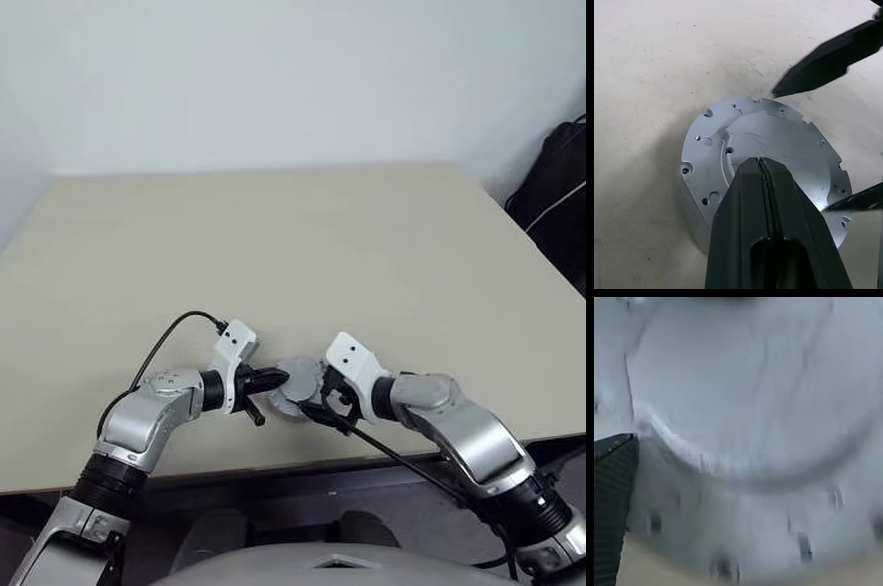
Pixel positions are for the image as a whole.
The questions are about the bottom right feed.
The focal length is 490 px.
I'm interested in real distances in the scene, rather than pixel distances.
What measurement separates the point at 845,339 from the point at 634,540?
6.4 centimetres

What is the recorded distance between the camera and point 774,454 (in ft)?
0.330

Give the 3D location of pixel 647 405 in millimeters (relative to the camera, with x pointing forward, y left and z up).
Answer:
(107, 20, 8)

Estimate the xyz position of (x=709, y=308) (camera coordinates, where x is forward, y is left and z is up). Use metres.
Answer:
(0.114, 0.007, 0.032)

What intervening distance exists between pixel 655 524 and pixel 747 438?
2.6 cm

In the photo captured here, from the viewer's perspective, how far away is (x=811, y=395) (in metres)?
0.105

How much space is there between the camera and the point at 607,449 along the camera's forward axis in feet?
0.281

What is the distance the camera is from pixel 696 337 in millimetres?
112

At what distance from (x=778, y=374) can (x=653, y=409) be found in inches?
1.13

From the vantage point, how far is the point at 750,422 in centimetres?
10.3

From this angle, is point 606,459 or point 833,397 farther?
point 833,397

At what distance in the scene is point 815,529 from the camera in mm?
100

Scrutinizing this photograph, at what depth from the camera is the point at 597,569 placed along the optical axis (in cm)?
7.8

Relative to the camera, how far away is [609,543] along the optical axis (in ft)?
0.276

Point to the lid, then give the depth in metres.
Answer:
(768, 401), 0.105 metres

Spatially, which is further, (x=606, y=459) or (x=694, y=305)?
(x=694, y=305)

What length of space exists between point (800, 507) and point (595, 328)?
0.212 ft
